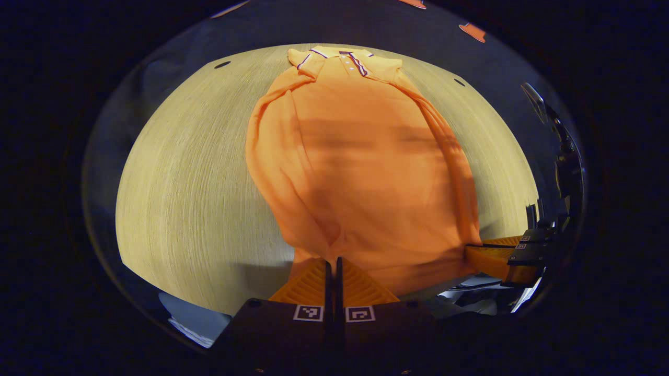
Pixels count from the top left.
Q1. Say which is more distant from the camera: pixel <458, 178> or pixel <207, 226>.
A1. pixel <458, 178>

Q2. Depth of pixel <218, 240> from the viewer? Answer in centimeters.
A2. 13.9 centimetres

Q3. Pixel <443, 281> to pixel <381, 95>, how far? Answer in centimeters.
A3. 32.7 centimetres

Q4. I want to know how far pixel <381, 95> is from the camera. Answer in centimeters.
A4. 22.9 centimetres

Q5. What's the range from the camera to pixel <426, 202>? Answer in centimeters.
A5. 17.9 centimetres

